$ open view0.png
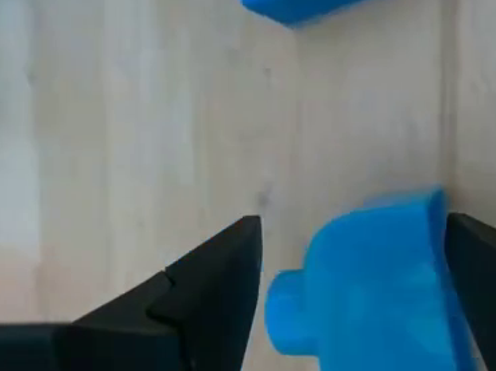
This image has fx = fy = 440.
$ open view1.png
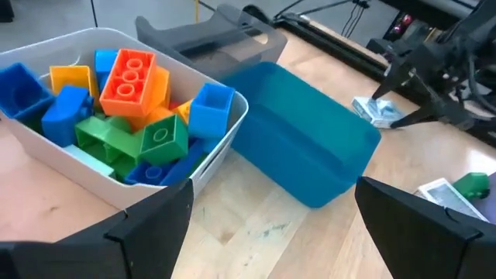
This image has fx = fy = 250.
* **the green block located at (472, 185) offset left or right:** Right 29 cm
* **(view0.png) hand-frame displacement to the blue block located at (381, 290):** Right 1 cm, down 1 cm, back 1 cm
